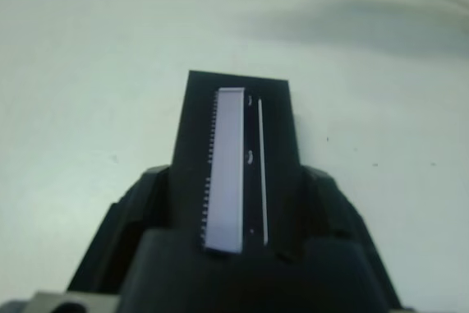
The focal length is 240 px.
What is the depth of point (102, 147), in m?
0.13
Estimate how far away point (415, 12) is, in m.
0.18
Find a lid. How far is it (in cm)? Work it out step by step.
Location: (236, 158)
Endpoints: (172, 162), (300, 165)
Apparent size = √((300 − 172)² + (165 − 162)²) = 128 px
Actual size ≈ 5.2 cm
Distance = focal length × actual size / apparent size = 240 × 5.2 / 128 = 9.8 cm
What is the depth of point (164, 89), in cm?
14.4
